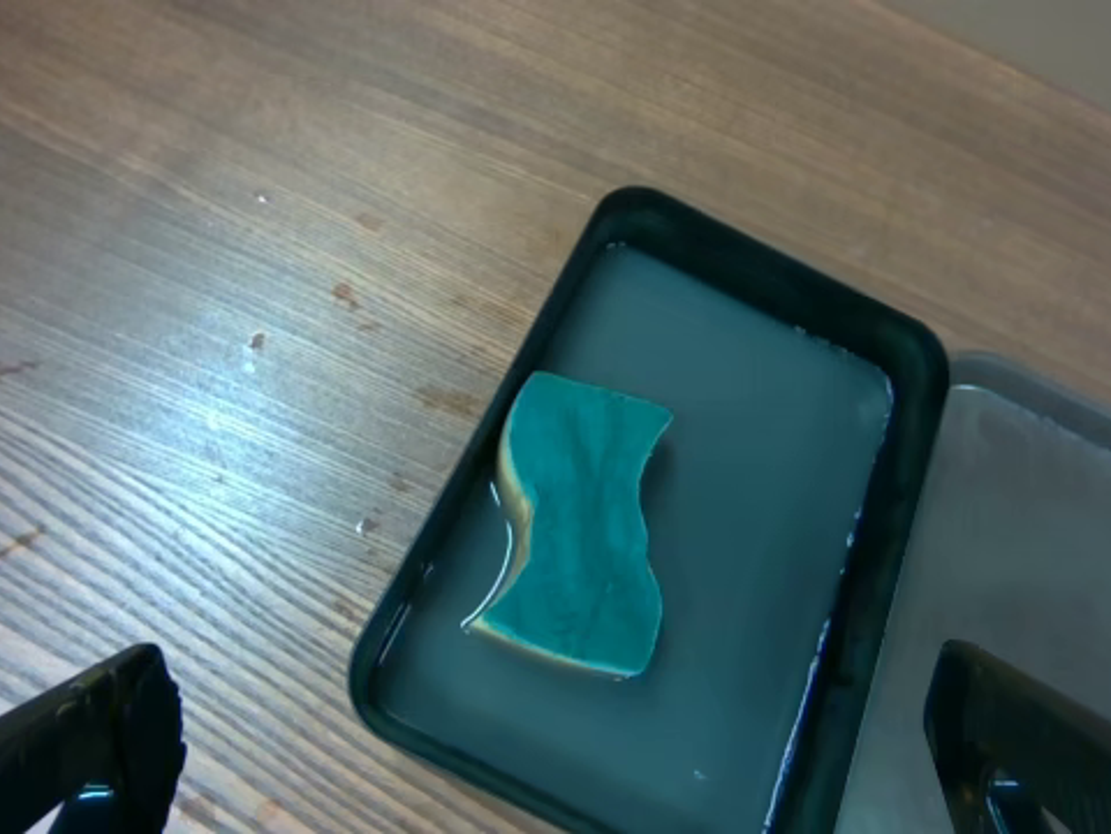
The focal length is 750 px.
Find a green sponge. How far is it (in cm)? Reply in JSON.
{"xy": [570, 605], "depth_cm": 29.4}
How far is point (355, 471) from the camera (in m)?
0.33
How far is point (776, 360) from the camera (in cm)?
38.2
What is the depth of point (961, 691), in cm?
8.8
